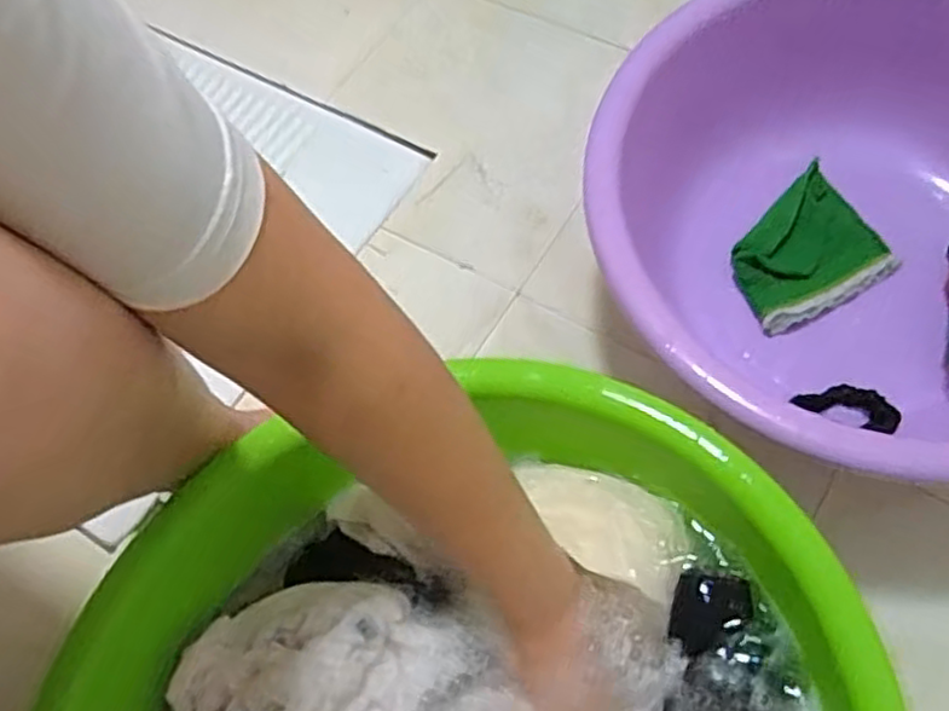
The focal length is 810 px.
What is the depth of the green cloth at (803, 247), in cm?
69.4
